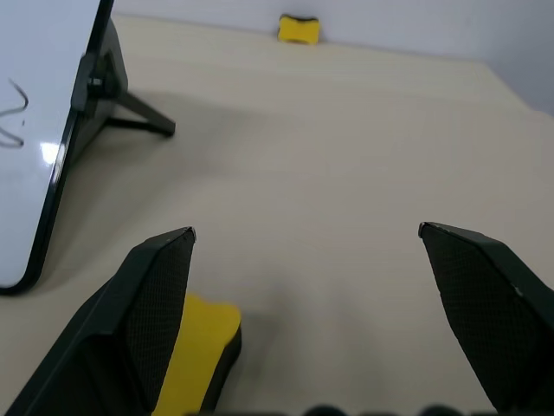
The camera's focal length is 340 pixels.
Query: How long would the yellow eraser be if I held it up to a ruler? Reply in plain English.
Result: It comes to about 58 mm.
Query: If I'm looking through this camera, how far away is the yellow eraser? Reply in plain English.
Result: The depth is 507 mm.
